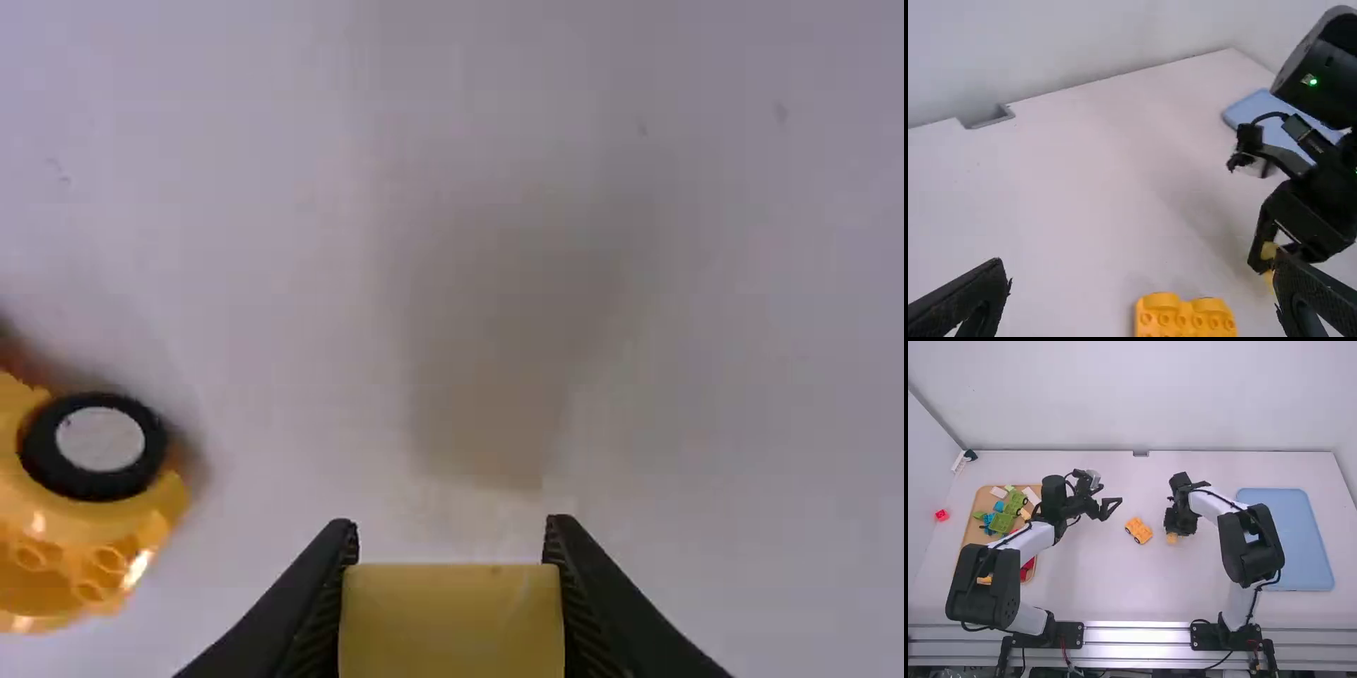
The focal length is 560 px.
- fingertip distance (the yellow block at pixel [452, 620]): 0.8 inches.
